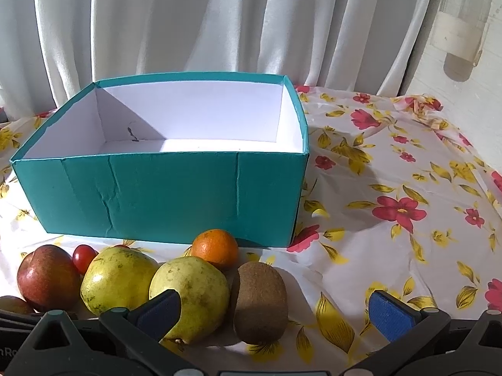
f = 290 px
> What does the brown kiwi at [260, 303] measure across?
~3.9 cm
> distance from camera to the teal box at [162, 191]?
~22.2 cm
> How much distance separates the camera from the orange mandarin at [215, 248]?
~23.3 cm
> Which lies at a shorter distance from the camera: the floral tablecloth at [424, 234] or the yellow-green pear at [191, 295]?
The yellow-green pear
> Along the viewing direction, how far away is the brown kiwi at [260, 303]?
~20.5 cm
